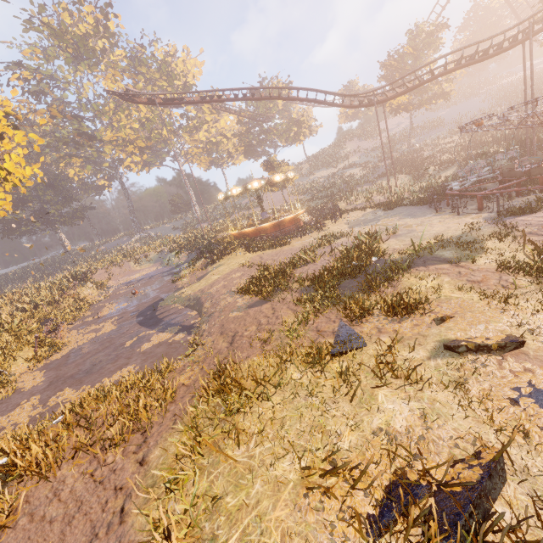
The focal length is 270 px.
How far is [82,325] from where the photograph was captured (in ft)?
54.0

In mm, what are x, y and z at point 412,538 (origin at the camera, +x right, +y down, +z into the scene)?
(1358, 2565, 2609)

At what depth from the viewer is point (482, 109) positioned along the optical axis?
47.8 metres

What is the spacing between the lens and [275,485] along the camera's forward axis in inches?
122

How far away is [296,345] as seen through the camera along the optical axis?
6504mm

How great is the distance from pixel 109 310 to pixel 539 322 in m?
20.3

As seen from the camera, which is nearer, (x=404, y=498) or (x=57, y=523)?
(x=404, y=498)

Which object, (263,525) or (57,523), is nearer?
(263,525)

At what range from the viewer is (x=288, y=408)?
14.3 feet

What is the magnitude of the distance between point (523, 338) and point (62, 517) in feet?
26.3

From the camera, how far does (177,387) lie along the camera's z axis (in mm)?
6961

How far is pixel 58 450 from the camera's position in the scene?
4816 mm

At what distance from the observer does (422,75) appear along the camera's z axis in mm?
23141

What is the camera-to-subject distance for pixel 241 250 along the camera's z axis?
2072cm

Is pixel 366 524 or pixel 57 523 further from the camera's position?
pixel 57 523

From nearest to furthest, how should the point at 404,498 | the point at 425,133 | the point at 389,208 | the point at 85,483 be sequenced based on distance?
the point at 404,498 → the point at 85,483 → the point at 389,208 → the point at 425,133

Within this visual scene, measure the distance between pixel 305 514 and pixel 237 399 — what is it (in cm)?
222

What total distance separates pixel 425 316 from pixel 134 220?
63066 millimetres

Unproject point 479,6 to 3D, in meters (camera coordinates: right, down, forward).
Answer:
(45.79, -58.29, 59.69)

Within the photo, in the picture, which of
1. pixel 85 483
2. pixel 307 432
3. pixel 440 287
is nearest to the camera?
pixel 307 432

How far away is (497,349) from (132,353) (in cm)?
1081

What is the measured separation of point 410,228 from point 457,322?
946 centimetres

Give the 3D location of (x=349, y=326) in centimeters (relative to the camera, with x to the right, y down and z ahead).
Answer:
(192, 134, 666)
